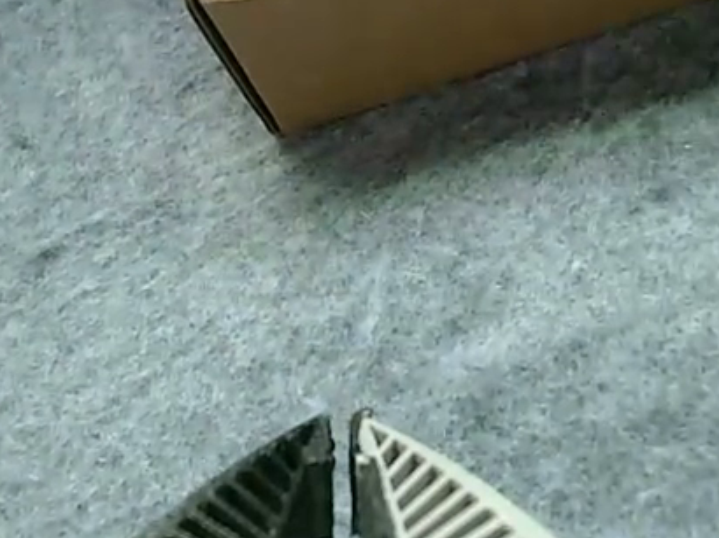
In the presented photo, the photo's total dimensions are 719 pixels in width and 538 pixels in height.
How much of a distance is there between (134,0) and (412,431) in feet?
0.489

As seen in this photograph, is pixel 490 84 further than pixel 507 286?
Yes

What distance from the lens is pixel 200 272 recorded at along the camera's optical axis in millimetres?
188

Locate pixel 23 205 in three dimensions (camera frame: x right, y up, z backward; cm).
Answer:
(-8.8, 1.6, -21.1)

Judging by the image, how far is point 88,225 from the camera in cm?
20.2

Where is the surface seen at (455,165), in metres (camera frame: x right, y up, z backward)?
(0.022, 0.023, -0.181)

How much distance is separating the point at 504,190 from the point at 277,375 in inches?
2.54

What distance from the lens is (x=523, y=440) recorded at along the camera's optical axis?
15.3cm

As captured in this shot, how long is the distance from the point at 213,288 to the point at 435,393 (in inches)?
2.33

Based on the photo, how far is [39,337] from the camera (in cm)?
19.3

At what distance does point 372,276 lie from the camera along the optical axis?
0.576 feet

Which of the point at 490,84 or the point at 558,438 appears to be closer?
the point at 558,438

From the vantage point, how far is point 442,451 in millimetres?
156

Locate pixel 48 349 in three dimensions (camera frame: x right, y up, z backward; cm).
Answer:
(-7.4, -1.9, -19.1)

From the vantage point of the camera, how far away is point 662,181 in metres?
0.167

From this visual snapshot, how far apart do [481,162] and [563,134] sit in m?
0.019

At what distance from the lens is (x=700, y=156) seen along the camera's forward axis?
167 mm

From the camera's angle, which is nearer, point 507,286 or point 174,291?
point 507,286

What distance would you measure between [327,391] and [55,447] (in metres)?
0.065

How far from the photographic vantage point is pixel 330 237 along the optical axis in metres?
0.182

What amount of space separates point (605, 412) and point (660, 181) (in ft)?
0.168
